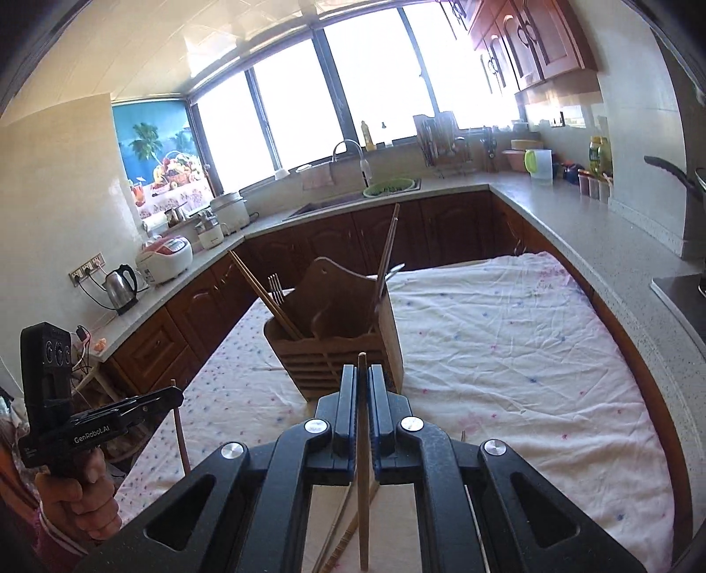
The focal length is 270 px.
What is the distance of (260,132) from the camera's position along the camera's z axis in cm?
183.8

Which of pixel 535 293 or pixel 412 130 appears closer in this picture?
pixel 535 293

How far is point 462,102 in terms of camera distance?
4.672 feet

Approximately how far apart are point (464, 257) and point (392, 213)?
0.441 metres

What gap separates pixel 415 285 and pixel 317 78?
198.0 centimetres

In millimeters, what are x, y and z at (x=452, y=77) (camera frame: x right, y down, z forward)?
(657, -1589, 1339)

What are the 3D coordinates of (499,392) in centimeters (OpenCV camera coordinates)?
(17.6, 11.4, 29.6)

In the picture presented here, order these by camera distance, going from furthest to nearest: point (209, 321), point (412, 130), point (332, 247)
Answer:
1. point (412, 130)
2. point (332, 247)
3. point (209, 321)

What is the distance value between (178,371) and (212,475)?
1.292 metres

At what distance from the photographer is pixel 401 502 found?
218 mm

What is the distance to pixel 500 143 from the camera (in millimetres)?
1300

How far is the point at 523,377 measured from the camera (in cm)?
30.0

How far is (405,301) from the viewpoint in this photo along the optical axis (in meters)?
0.530

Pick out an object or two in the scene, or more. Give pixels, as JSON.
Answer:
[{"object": "sink", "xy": [353, 199]}]

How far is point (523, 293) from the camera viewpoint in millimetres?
442

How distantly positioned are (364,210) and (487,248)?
664 mm

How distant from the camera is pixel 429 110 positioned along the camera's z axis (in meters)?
1.525

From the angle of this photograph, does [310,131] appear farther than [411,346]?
Yes
